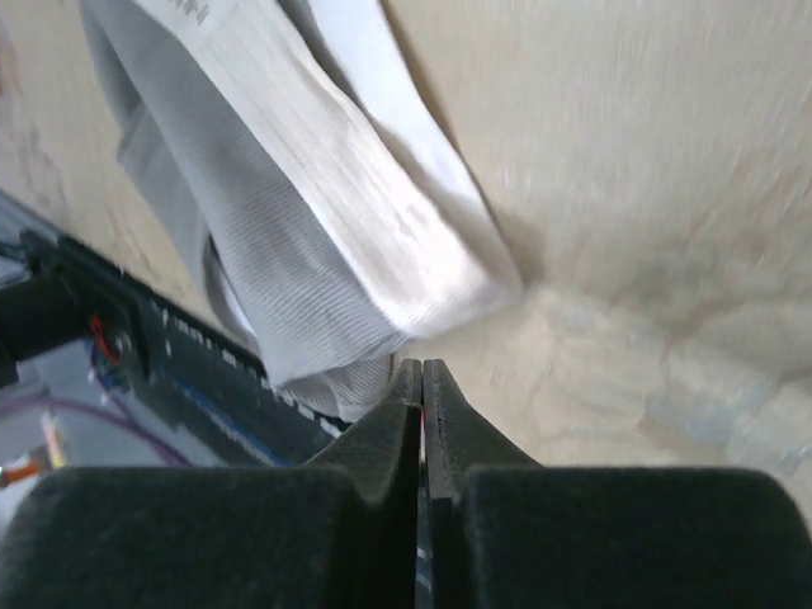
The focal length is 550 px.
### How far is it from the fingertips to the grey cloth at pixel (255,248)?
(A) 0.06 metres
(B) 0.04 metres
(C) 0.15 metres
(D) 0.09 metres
(D)

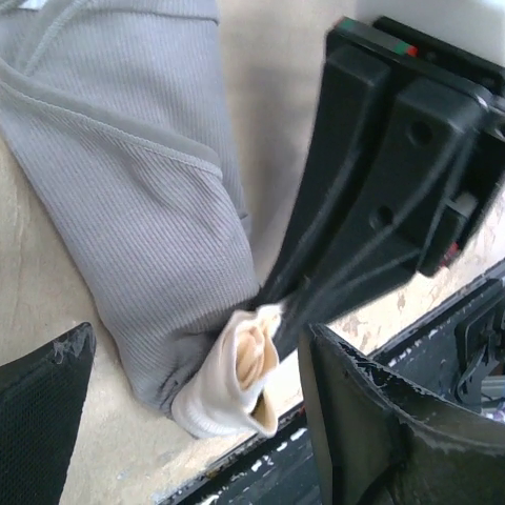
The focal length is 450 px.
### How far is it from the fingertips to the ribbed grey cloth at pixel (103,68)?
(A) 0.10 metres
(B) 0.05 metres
(A)

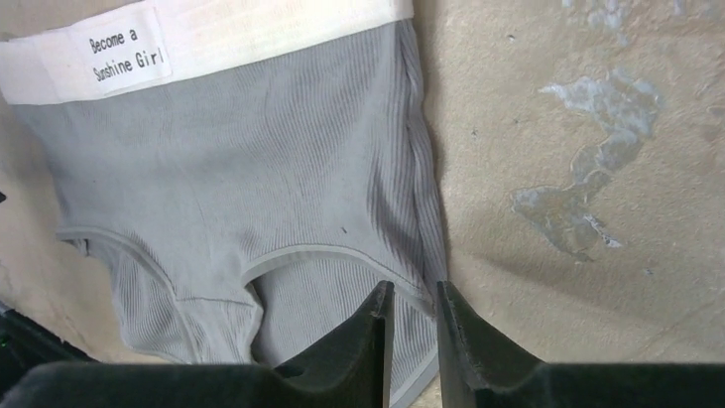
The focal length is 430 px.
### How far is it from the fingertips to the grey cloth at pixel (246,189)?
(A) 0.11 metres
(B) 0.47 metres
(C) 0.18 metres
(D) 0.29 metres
(A)

